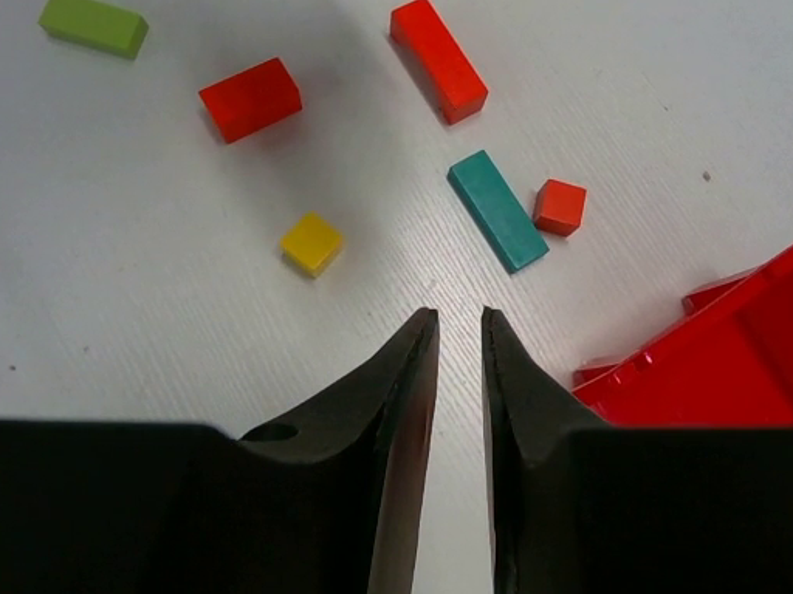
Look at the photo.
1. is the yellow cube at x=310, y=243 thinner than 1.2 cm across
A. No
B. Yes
A
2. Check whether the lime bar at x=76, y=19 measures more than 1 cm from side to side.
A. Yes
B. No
A
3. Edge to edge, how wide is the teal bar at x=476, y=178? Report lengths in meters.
0.027 m
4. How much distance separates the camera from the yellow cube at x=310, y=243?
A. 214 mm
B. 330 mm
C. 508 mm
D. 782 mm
B
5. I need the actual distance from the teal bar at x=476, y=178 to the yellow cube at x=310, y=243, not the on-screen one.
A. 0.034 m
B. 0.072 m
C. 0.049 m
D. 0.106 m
D
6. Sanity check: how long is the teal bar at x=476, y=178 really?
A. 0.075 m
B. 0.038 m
A
